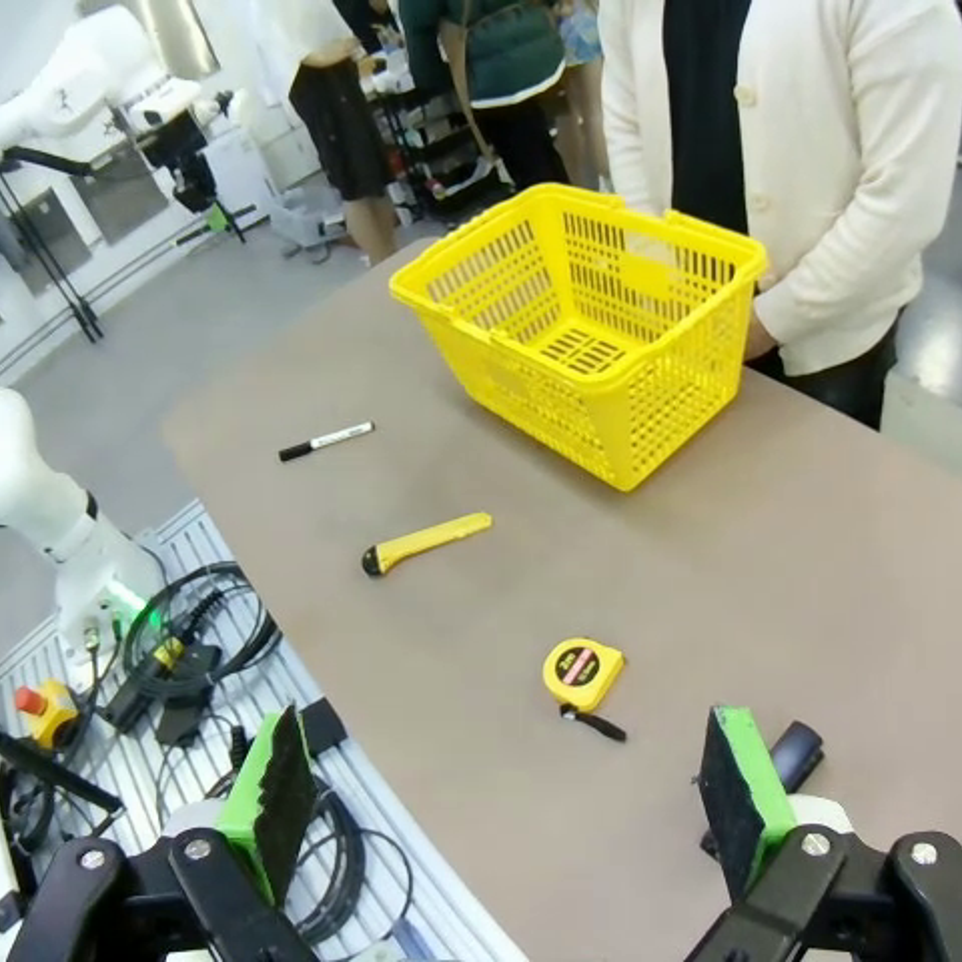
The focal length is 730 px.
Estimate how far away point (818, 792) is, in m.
0.493
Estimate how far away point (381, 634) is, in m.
0.714
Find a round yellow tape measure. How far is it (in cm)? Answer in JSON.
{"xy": [580, 672], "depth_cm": 60.4}
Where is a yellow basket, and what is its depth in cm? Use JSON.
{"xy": [592, 319], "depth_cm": 92.3}
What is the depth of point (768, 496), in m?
0.688
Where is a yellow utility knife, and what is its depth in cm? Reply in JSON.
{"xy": [383, 556], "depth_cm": 76.5}
